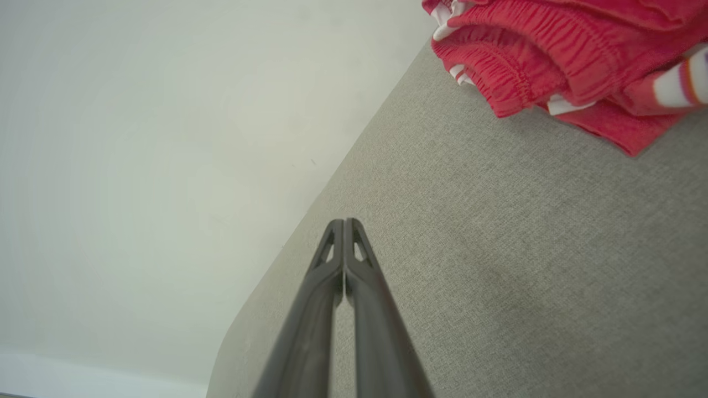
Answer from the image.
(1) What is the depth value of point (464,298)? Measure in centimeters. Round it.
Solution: 18 centimeters
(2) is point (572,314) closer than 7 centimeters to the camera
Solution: no
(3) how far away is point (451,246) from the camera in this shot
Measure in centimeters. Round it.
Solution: 20 centimeters
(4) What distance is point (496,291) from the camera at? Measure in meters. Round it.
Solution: 0.16 meters
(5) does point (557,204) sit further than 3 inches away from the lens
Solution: yes
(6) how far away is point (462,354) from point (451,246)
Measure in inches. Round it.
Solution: 3 inches
